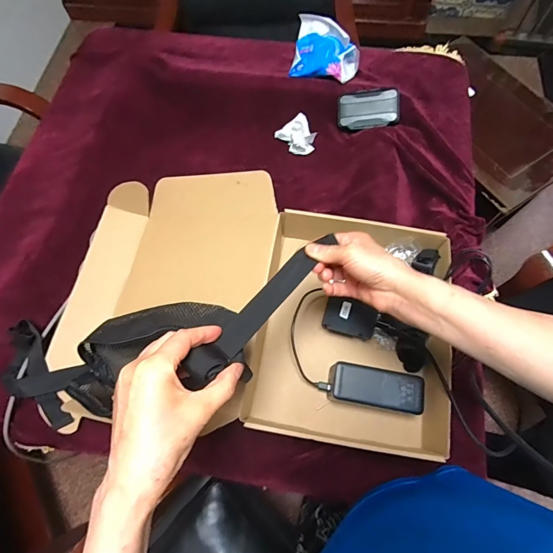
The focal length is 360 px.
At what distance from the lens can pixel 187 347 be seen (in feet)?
1.02

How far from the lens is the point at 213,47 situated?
0.91 m

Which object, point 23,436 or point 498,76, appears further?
point 498,76

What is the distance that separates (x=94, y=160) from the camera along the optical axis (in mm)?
743

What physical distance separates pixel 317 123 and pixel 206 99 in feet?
0.82

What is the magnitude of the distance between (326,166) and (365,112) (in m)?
0.14

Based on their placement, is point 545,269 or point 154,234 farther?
point 545,269

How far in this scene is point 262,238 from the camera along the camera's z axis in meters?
0.59

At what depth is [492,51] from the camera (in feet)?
6.90

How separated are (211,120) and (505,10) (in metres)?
2.16

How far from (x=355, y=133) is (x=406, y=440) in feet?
1.98

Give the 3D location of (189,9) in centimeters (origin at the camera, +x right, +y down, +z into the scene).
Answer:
(-29.4, -90.1, 121.3)

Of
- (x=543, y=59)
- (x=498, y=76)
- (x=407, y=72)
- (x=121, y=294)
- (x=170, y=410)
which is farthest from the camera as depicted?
(x=543, y=59)

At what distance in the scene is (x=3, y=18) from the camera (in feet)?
6.10

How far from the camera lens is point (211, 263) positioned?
2.017 ft

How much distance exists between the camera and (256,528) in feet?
2.44

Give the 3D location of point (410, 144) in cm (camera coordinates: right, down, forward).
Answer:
(27.4, -26.8, 73.1)

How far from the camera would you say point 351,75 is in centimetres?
79.5

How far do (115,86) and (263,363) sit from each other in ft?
2.36

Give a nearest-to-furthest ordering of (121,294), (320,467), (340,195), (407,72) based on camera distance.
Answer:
(320,467)
(121,294)
(340,195)
(407,72)

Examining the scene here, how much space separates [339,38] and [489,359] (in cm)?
71.2

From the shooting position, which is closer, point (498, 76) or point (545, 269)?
point (545, 269)

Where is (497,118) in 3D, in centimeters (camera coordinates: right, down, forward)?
(91.8, -65.6, 149.3)
